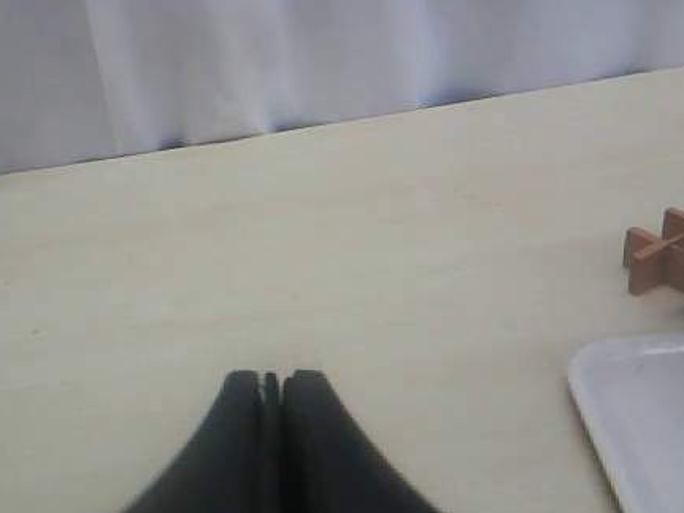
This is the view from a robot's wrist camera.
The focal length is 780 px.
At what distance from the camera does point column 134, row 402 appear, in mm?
roughly 411 millimetres
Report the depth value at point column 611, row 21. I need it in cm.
roughly 68.6 centimetres
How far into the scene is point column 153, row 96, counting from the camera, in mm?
roughly 657 millimetres
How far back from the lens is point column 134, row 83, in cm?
roughly 64.6 centimetres
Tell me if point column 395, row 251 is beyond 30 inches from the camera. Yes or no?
no
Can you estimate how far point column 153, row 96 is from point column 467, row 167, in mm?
roughly 271 millimetres
